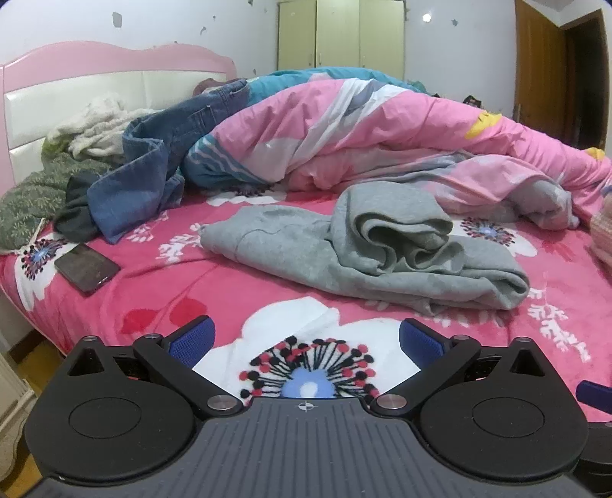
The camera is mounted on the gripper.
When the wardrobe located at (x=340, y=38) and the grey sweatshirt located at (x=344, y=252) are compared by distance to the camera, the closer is the grey sweatshirt.
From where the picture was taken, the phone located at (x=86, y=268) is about 35.4 cm away.
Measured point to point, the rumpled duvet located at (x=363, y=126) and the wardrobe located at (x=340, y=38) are 184.1 cm apart.
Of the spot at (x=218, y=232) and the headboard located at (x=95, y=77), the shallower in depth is the spot at (x=218, y=232).
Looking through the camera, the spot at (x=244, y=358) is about 24.8 cm away.
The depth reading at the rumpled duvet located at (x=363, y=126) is 56.0 cm.
